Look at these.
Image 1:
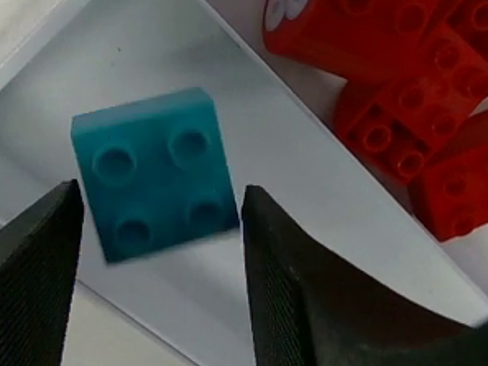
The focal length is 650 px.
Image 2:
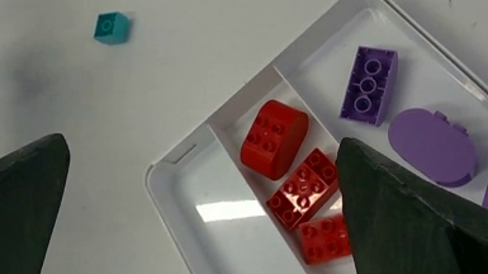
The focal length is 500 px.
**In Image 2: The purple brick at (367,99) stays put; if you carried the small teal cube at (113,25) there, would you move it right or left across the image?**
right

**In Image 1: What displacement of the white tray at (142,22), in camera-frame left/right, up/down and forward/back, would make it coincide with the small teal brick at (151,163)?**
right by 5 mm, down by 38 mm, back by 47 mm

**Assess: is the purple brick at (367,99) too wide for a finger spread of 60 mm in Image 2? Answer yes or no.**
no

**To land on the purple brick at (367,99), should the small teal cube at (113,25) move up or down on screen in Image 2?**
down

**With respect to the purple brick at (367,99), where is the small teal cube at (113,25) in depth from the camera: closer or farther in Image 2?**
farther

